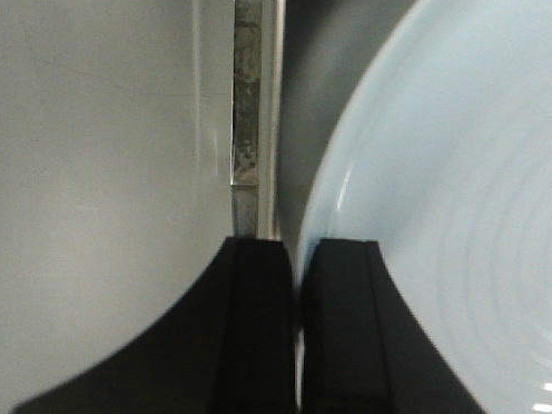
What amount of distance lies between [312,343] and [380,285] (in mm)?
19

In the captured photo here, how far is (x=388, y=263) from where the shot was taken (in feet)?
0.442

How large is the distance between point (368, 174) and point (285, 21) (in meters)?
0.040

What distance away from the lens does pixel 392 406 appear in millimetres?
70

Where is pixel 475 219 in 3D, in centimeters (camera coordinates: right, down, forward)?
(5.0, 0.3, 13.8)

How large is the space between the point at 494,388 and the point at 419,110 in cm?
7.7

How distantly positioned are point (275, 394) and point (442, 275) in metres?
0.078

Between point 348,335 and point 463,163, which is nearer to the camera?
point 348,335

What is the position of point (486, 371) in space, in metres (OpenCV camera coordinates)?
(0.055, 0.042, 0.147)

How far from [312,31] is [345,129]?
0.024m

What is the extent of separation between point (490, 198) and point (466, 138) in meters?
0.017

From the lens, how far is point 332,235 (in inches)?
5.01

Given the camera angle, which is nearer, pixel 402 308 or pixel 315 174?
pixel 402 308

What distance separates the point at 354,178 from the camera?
0.128 m

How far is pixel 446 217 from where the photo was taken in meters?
0.136

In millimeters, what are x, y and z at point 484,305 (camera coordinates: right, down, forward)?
(54, 25, 144)

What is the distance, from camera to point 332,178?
128 mm

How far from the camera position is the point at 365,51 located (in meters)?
0.122

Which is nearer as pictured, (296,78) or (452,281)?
(296,78)

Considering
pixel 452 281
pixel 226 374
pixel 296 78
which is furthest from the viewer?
pixel 452 281

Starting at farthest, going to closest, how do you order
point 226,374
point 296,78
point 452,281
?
point 452,281, point 296,78, point 226,374

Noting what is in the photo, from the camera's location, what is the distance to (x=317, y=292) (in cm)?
9.8

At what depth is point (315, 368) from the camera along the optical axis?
80 mm
